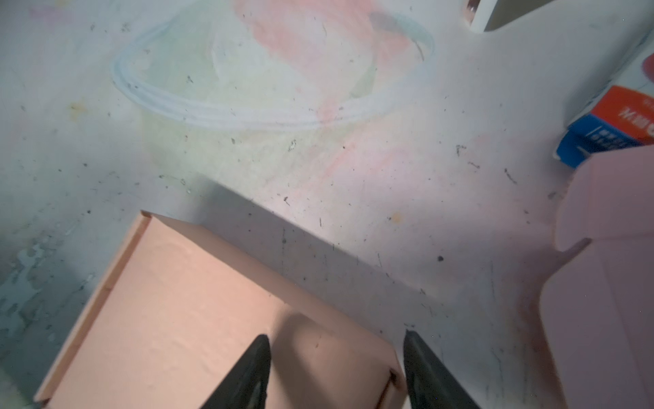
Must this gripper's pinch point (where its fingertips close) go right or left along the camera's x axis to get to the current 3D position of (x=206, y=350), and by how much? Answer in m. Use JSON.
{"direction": "left", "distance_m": 0.057}

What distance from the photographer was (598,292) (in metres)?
0.116

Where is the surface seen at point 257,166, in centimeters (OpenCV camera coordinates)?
(-5.4, -3.2, 16.7)

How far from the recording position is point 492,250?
129 millimetres

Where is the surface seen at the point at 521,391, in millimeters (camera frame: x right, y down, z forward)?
(95, 83, 115)

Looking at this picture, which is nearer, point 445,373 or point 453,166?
point 445,373

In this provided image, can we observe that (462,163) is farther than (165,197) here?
No

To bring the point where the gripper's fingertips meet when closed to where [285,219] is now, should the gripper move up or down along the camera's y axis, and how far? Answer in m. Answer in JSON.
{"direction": "up", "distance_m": 0.047}

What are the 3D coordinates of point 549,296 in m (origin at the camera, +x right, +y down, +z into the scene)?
(0.113, 0.040, 0.120)

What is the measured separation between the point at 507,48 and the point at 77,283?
0.346m

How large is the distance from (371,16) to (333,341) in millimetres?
203

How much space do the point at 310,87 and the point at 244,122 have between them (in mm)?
56

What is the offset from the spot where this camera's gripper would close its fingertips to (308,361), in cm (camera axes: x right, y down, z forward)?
(-0.9, 0.7, 0.2)

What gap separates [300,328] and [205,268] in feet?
0.181

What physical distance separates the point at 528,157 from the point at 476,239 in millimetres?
55

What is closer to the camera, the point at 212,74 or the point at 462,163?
the point at 462,163

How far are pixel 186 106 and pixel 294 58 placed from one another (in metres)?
0.096

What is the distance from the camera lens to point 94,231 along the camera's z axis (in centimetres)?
18.5

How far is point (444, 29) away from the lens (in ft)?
0.519

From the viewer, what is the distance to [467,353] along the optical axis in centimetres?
12.2

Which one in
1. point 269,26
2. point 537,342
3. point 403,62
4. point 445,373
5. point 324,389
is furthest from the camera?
point 269,26

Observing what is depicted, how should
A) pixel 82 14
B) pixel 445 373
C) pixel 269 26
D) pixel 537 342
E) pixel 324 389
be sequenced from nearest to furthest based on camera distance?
pixel 445 373
pixel 324 389
pixel 537 342
pixel 269 26
pixel 82 14

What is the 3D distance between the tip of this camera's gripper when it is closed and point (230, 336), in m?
0.047

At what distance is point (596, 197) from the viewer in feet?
0.360

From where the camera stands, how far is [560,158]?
0.128 meters

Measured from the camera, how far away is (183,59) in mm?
199

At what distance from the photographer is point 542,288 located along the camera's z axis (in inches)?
4.77
